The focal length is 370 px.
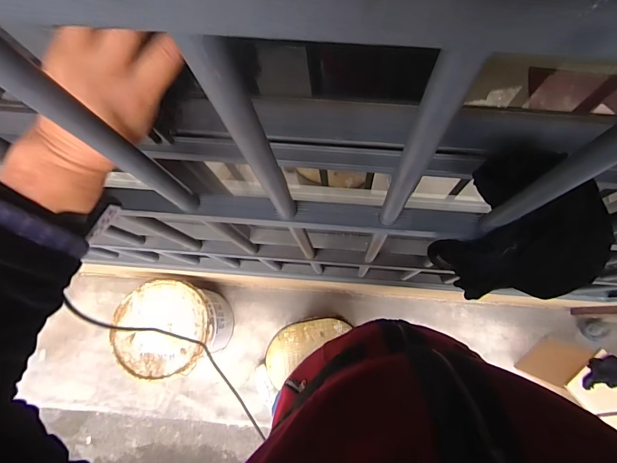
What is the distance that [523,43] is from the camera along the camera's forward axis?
0.111 m

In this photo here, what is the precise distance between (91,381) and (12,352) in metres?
1.621

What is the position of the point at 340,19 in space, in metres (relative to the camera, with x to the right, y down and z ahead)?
(0.010, -0.067, 0.113)

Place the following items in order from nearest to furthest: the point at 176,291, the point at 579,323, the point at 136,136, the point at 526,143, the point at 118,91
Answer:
the point at 118,91, the point at 136,136, the point at 526,143, the point at 176,291, the point at 579,323

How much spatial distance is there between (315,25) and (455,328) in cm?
153.3

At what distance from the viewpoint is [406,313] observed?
58.08 inches

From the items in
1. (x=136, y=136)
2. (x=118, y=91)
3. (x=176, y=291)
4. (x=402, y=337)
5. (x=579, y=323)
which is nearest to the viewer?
(x=118, y=91)

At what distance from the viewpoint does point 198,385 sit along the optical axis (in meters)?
1.515

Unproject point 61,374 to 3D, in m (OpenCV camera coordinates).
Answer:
(-0.996, 0.577, 1.634)

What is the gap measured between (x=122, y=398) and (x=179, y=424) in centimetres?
24.9

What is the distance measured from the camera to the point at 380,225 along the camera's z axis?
386 mm

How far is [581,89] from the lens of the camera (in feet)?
0.938

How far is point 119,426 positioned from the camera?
5.423ft

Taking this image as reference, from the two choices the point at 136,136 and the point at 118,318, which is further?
the point at 118,318

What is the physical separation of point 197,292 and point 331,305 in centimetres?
53.6

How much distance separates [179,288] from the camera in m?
1.249

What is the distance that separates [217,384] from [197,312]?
420 millimetres

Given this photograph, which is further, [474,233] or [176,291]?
[176,291]

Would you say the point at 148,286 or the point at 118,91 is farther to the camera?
the point at 148,286

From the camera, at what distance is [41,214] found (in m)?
0.275

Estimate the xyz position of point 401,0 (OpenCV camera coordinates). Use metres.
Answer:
(0.028, -0.068, 0.103)

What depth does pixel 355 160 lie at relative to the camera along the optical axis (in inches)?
17.70

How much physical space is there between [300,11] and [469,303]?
1514 millimetres
